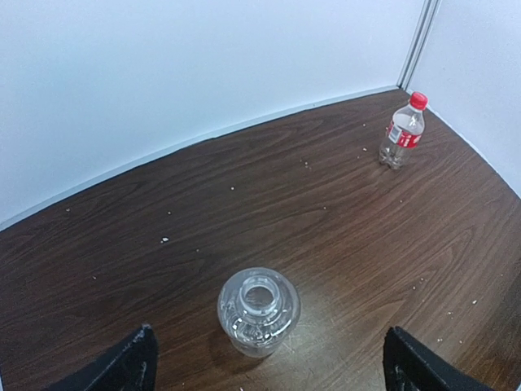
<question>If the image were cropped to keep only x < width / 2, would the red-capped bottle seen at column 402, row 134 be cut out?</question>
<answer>yes</answer>
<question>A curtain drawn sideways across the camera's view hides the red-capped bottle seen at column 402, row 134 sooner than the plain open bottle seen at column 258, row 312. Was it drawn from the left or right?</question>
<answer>right</answer>
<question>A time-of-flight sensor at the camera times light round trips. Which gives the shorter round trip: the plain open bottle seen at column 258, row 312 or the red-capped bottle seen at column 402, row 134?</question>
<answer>the plain open bottle</answer>
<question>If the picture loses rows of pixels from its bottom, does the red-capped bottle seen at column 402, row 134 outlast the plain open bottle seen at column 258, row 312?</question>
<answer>yes</answer>
